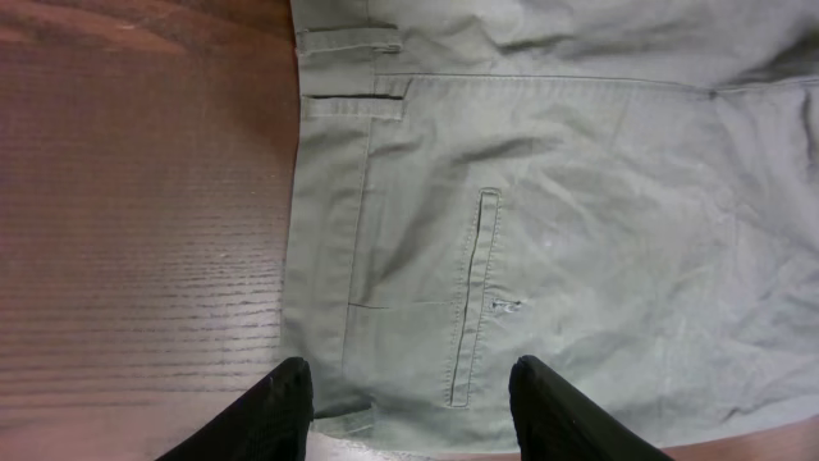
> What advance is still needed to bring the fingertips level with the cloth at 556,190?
17.3 cm
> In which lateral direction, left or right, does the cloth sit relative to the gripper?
right
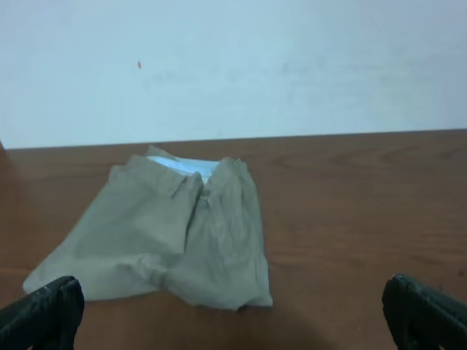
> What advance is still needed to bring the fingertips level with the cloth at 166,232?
27.4 cm
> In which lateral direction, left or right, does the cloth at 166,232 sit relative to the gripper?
left
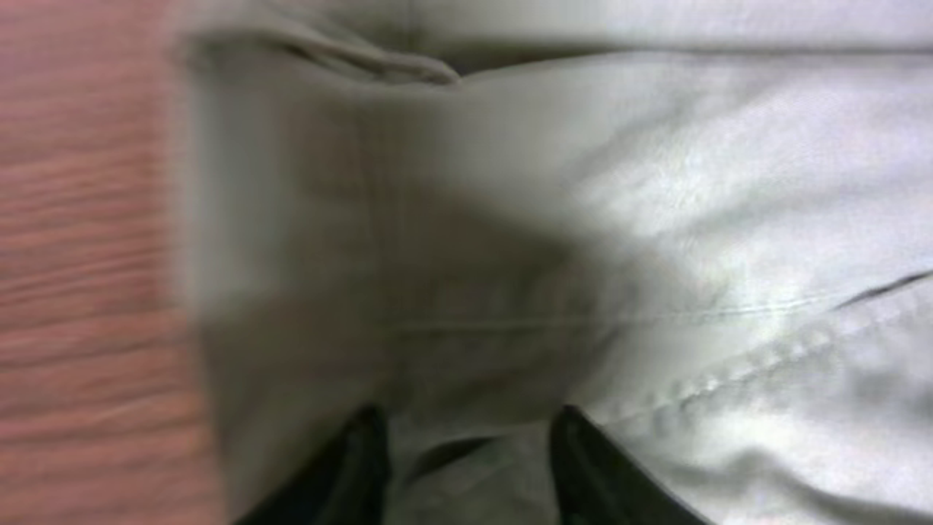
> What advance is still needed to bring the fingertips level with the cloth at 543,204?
6.1 cm
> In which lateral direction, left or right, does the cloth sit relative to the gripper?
right
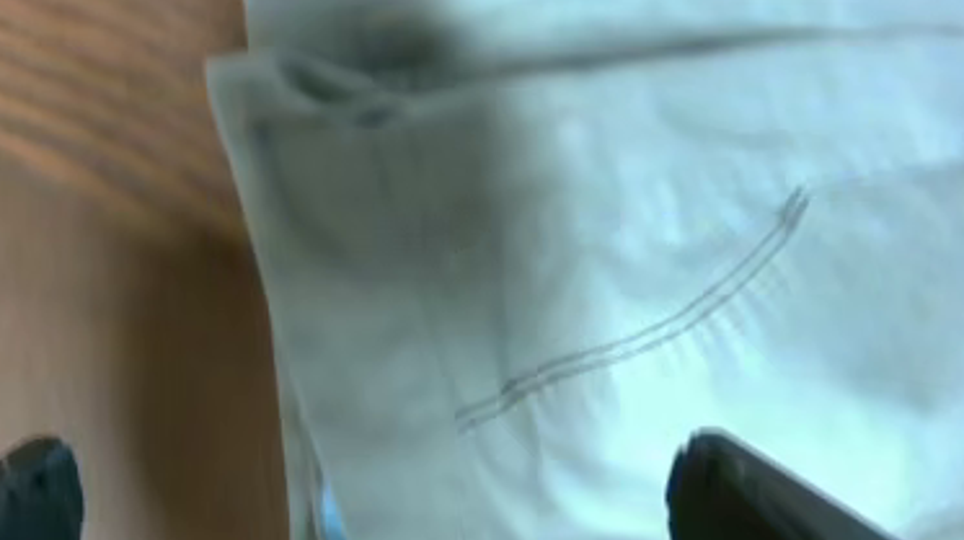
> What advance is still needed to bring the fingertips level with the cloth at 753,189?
20.5 cm
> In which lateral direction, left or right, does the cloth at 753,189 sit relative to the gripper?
right
